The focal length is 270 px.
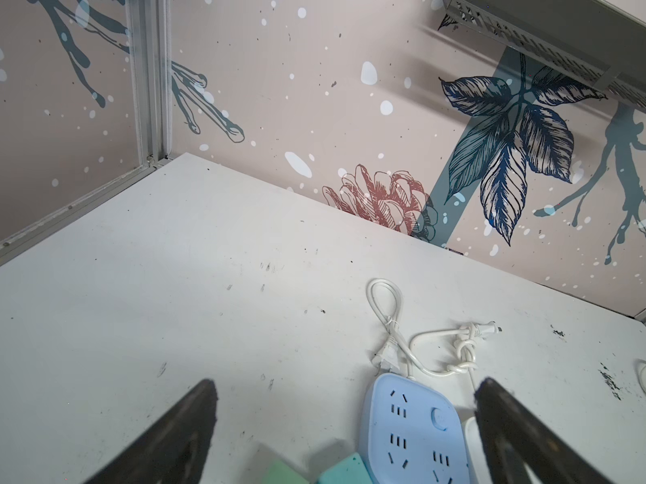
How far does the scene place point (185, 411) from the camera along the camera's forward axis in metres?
0.082

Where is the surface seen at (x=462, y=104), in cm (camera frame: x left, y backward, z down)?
(-25.1, -46.5, -23.2)

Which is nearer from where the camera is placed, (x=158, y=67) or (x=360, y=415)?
(x=360, y=415)

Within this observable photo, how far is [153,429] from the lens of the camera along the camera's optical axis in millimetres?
76

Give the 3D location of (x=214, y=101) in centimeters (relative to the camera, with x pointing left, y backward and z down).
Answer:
(19.8, -51.5, -24.4)

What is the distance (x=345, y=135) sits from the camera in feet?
1.705

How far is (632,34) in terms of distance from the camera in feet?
0.835

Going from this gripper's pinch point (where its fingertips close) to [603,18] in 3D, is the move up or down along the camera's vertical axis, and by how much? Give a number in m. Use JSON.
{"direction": "up", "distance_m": 0.265}

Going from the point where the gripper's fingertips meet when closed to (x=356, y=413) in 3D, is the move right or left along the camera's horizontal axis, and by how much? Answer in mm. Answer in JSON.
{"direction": "right", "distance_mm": 28}

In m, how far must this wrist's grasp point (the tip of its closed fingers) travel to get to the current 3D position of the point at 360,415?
0.222

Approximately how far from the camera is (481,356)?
38.5 cm

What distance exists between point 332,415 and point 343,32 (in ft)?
1.664

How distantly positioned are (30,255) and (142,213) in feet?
0.380

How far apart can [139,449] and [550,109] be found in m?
0.646

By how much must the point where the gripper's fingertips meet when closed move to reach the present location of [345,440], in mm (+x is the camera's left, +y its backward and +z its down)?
(-15, -165, 126)

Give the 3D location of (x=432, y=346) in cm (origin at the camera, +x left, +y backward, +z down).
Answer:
(-15.5, -37.3, 13.6)

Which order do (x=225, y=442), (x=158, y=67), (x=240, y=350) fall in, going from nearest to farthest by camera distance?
(x=225, y=442) → (x=240, y=350) → (x=158, y=67)

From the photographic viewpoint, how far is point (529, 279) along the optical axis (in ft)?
2.069

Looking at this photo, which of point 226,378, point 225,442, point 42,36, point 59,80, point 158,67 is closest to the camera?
point 225,442

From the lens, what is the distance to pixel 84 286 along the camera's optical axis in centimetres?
30.3

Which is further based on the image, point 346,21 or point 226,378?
point 346,21

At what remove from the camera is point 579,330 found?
505 mm

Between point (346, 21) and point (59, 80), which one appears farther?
point (346, 21)

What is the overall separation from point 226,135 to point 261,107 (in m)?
0.092

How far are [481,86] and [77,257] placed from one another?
0.621 metres

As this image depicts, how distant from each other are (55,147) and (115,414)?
351 millimetres

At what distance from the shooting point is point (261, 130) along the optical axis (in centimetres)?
53.3
